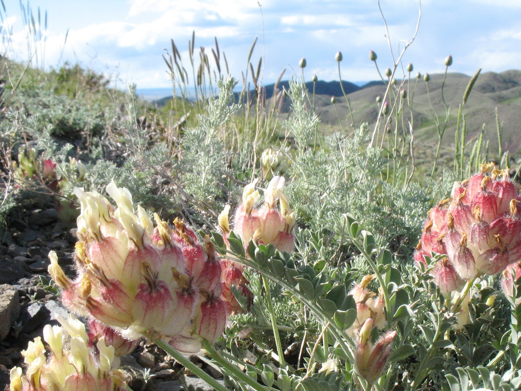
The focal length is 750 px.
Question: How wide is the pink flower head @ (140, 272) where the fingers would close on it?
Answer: 40 mm.

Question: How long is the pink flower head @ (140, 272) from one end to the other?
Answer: 56 mm.

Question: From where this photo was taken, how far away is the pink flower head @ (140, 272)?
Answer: 235 mm.

